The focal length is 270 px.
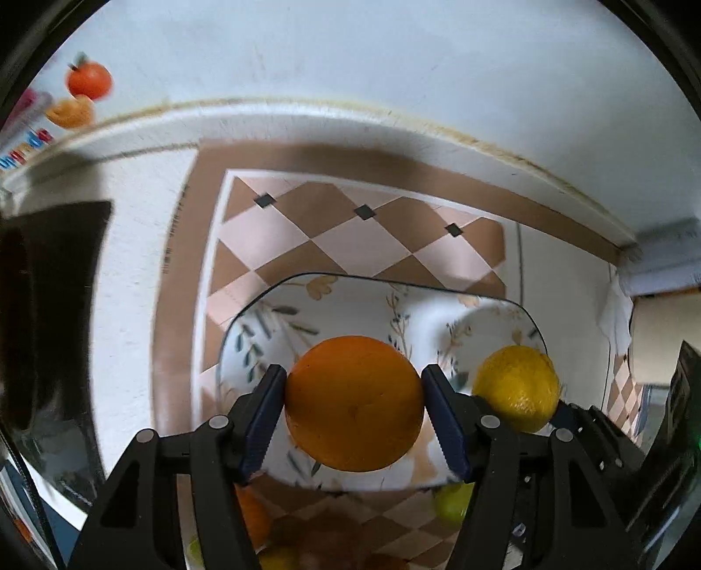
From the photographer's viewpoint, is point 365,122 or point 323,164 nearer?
point 365,122

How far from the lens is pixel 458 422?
0.07m

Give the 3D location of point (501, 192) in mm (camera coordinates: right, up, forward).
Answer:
(160, 112, 240)

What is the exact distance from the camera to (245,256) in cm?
19.6

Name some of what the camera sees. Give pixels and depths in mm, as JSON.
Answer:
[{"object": "floral white plate", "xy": [332, 302], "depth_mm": 188}, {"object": "checkered mat", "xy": [350, 228], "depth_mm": 211}, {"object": "yellow citrus", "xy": [517, 386], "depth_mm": 123}]

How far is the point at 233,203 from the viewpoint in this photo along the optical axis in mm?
199

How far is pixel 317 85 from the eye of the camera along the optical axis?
153 millimetres

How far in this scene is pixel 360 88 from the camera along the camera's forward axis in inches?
6.14

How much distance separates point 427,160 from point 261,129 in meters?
0.15

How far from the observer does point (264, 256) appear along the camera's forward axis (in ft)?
0.65

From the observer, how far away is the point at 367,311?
194 millimetres

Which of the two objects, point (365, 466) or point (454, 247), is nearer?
point (365, 466)

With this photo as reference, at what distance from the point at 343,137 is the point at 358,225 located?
8.1 cm

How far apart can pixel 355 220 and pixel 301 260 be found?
0.181 feet

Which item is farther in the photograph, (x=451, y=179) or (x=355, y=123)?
(x=451, y=179)

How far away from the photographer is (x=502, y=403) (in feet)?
0.41

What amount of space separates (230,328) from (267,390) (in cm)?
9.0

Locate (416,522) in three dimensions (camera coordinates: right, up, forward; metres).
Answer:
(0.065, -0.226, 0.194)
